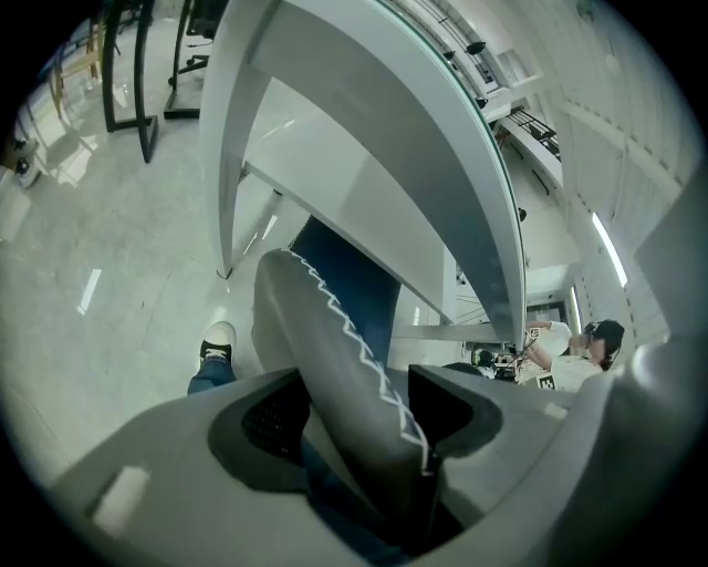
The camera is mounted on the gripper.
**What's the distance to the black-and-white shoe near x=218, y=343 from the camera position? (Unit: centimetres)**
49.4 cm.

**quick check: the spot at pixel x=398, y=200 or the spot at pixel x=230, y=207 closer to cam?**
The spot at pixel x=230, y=207.

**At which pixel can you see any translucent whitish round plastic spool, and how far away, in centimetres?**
Not in the image.

